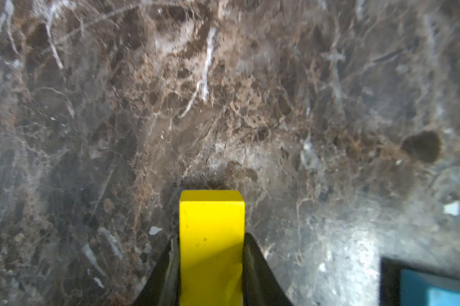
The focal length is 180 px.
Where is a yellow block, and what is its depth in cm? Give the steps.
Location: (210, 209)
Edge pixels: (180, 248), (242, 248)
Span in the image = 242 − 180 = 62 px
Real span ≈ 2.8 cm
Distance = focal length × real span ÷ span in the image = 180 × 2.8 ÷ 62 = 8.1 cm
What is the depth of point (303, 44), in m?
0.111
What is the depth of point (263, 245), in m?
0.103
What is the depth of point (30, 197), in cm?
13.4
